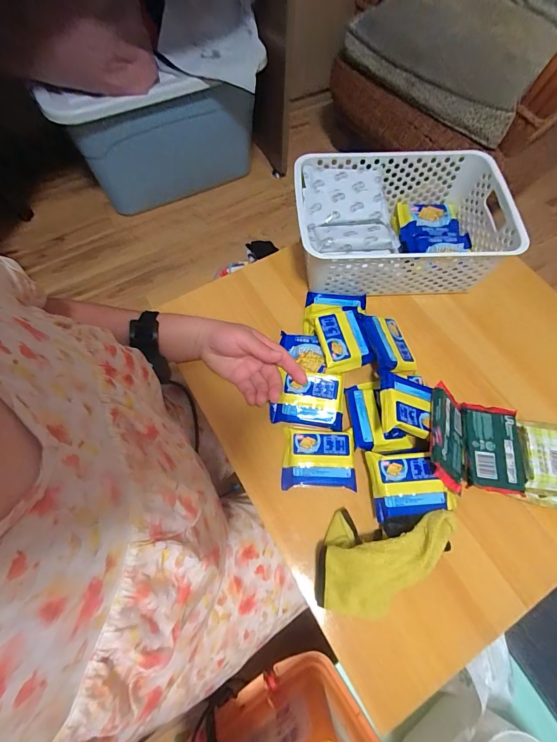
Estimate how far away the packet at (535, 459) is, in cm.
45.2
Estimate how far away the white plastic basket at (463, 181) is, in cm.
55.4
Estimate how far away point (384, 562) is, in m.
0.379
